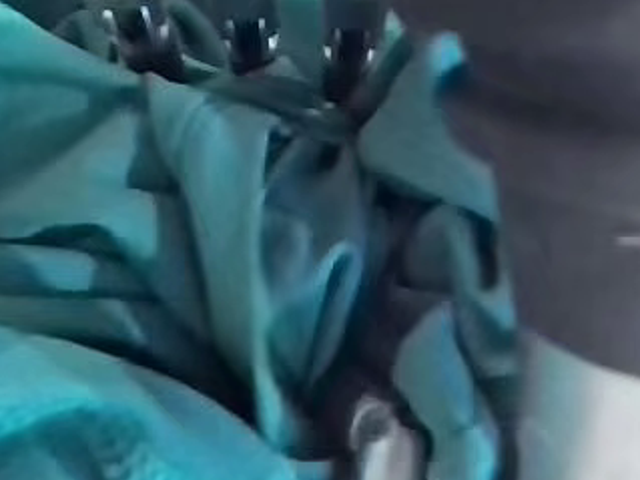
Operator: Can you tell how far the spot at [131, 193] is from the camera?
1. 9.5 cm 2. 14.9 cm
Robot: 1
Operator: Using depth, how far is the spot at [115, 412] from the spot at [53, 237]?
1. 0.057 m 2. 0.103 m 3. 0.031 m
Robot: 3
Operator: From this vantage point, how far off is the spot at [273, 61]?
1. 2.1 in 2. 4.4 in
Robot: 2
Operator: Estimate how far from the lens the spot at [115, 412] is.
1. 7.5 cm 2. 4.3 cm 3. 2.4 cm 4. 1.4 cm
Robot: 1
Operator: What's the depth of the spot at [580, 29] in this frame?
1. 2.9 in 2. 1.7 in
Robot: 2
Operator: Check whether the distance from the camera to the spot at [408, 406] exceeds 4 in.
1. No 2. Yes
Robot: 1
